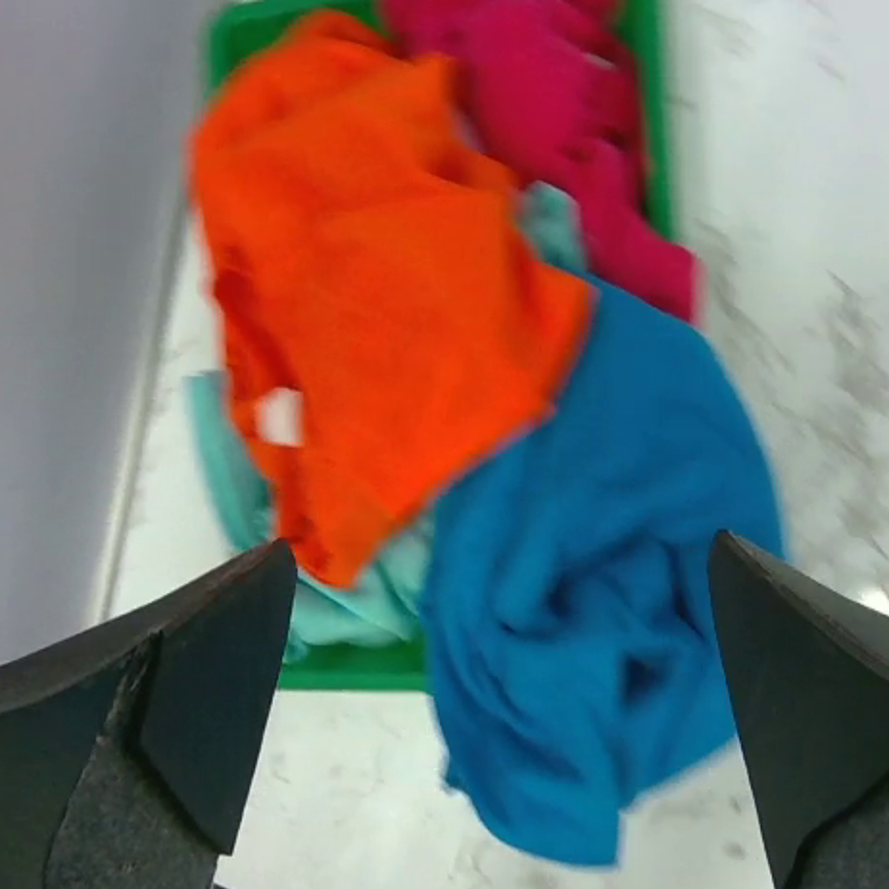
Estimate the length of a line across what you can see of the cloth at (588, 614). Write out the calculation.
Real size ≈ 19.3 cm
Edges: (463, 790), (740, 403)
Apparent size = √((740 - 463)² + (790 - 403)²) = 476 px
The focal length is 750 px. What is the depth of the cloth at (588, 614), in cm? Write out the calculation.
Distance = focal length × real size / apparent size = 750 × 19.3 / 476 = 30.4 cm
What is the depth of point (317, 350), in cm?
29.8
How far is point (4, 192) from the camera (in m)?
0.397
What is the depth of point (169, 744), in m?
0.094
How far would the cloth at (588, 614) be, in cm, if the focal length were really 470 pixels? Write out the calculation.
Distance = focal length × real size / apparent size = 470 × 19.3 / 476 = 19.1 cm
